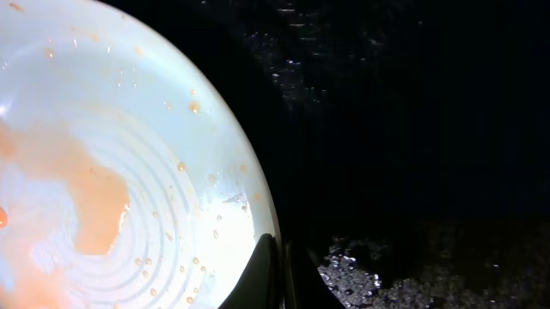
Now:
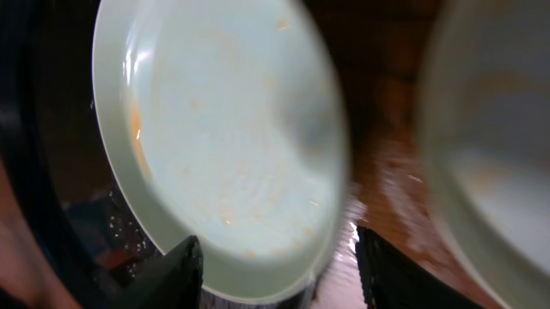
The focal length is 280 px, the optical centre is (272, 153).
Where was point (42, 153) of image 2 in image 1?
out of view
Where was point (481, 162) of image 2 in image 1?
out of view
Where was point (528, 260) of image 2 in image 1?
out of view
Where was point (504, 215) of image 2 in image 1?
out of view
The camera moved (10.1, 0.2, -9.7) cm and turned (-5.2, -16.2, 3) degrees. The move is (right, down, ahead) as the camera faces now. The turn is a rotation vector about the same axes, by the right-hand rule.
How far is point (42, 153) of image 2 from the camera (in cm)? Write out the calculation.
Match in image 1: out of view, so can't triangulate
Estimated depth ≈ 29.5 cm
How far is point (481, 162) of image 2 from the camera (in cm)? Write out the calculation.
Match in image 1: out of view, so can't triangulate
Estimated depth ≈ 11.2 cm
